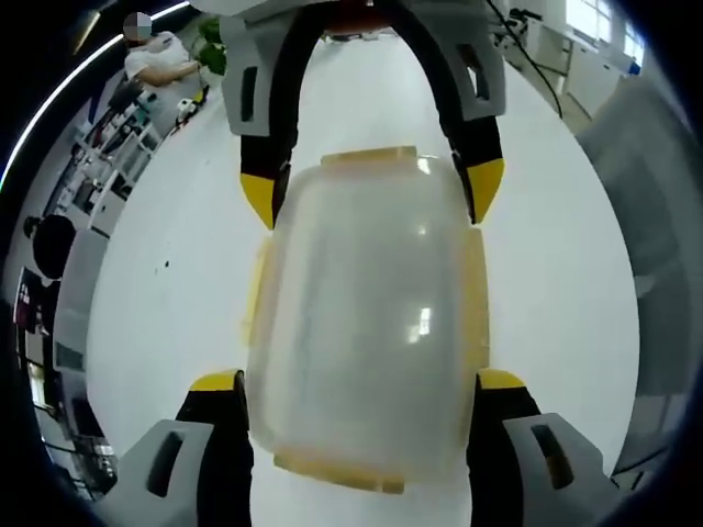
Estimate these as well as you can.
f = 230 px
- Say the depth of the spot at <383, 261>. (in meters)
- ~0.161 m
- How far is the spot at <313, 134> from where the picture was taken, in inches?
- ~10.8 in
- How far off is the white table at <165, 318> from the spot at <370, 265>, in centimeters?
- ~27.8 cm
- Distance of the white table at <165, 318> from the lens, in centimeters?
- ~22.4 cm
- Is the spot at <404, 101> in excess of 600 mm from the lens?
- no
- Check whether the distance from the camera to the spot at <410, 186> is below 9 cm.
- no
